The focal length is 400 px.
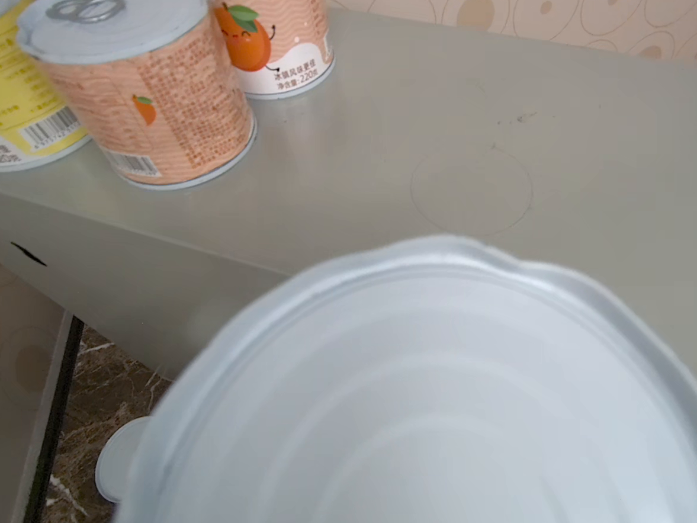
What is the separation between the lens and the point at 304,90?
0.822 feet

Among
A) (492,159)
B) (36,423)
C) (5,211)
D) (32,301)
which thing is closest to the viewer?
(492,159)

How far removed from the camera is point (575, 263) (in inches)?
6.10

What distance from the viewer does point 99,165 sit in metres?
0.235

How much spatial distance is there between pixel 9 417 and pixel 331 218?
22.74 inches

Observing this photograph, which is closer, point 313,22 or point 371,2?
point 313,22

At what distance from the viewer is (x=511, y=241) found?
16.6 centimetres

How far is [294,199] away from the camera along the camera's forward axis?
0.661 feet

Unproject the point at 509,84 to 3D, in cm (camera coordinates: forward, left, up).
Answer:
(22.7, -9.8, 10.0)

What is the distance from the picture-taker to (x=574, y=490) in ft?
0.297

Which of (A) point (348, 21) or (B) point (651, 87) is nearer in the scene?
(B) point (651, 87)

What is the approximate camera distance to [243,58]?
23.3 centimetres

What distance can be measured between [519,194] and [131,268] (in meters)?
0.216

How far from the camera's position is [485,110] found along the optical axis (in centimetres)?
21.8

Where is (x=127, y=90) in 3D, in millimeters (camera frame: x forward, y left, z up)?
(178, 85, 64)

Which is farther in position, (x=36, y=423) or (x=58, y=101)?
(x=36, y=423)

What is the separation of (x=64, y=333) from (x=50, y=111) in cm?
55.1

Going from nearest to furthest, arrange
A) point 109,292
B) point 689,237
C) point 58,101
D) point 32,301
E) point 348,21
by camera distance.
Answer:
1. point 689,237
2. point 58,101
3. point 348,21
4. point 109,292
5. point 32,301

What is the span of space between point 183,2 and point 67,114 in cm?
9.0

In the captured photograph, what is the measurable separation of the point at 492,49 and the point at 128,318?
1.086 feet

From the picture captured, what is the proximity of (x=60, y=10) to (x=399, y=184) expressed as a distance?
0.158m

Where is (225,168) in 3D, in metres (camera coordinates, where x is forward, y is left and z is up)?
(0.219, 0.060, 0.044)

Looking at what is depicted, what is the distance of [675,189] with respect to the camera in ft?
0.547
